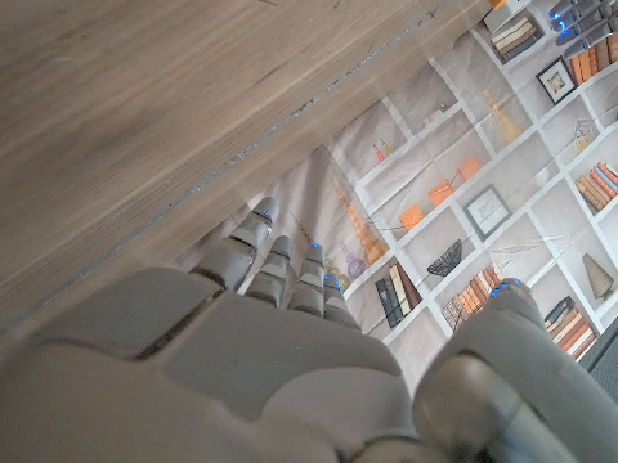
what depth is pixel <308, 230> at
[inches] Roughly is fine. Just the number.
25
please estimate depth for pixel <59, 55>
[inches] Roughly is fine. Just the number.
6
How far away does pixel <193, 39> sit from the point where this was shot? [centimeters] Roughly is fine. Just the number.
18
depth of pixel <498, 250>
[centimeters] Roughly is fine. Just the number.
67
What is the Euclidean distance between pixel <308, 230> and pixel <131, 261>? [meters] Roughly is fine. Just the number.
0.32
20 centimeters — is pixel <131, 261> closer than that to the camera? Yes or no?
No.
